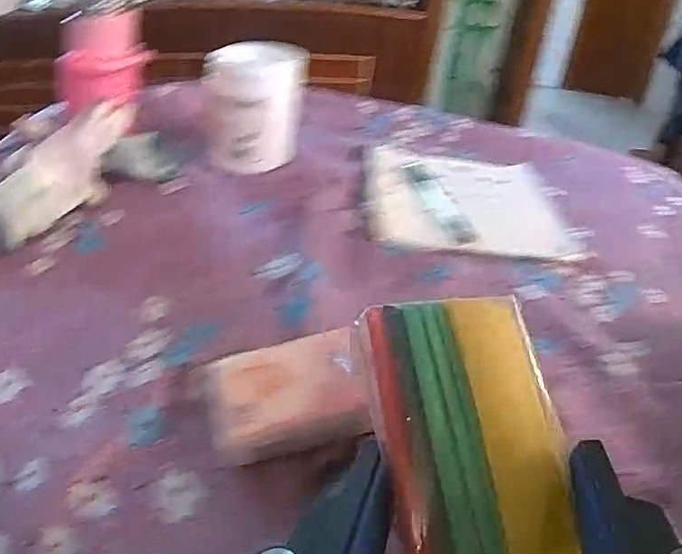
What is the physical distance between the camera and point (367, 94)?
3.918 ft

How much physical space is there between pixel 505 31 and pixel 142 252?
1193mm

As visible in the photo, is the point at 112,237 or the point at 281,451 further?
the point at 112,237

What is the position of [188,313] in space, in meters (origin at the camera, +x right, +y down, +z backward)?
(-0.096, 0.021, -0.334)

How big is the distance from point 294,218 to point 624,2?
5.018 meters

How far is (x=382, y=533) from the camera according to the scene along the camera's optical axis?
9.8 cm

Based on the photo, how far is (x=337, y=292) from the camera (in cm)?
36.5

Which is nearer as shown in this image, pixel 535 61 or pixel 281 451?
pixel 281 451

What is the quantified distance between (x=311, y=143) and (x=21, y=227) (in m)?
0.309

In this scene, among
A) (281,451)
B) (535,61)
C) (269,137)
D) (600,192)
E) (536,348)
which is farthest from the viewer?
(535,61)

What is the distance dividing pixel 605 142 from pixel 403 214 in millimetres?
3495

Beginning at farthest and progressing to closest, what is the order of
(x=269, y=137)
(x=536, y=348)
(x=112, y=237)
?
(x=269, y=137), (x=112, y=237), (x=536, y=348)

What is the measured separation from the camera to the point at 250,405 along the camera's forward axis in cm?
24.6

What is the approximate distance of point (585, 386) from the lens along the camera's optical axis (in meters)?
0.302

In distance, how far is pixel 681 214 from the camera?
0.556 meters

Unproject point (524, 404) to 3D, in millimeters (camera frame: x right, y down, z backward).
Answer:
(40, 28, -115)

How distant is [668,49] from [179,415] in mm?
3365

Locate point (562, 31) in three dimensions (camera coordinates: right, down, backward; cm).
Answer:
(182.8, -221.0, -425.4)

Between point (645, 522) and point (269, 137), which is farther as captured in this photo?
point (269, 137)

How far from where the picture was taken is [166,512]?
0.220m

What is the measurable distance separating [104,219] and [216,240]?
10.4 cm

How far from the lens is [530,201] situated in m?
0.510

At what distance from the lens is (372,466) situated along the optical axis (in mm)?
107
